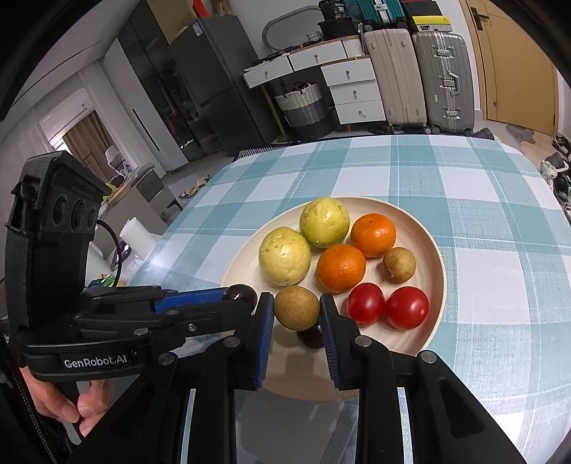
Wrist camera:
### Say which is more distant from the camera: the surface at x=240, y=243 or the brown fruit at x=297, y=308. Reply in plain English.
The surface at x=240, y=243 is farther.

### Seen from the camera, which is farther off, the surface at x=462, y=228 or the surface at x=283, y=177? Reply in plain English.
That's the surface at x=283, y=177.

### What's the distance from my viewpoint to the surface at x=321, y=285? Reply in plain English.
The surface at x=321, y=285 sits about 0.193 meters away.

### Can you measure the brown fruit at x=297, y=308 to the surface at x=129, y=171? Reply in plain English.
Just about 3.580 meters.

